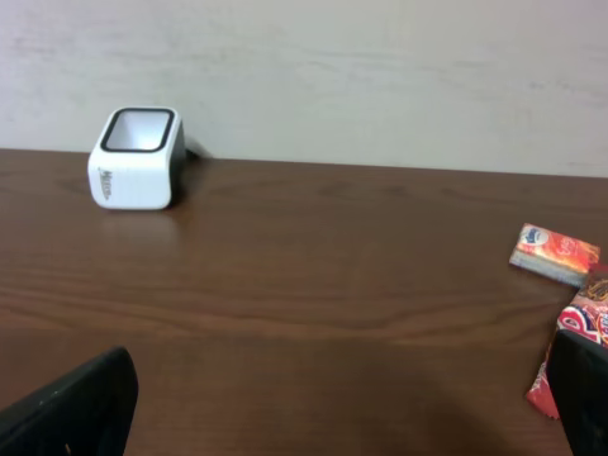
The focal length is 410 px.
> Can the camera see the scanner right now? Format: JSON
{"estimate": true}
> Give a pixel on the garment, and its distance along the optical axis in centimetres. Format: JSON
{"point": null, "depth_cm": null}
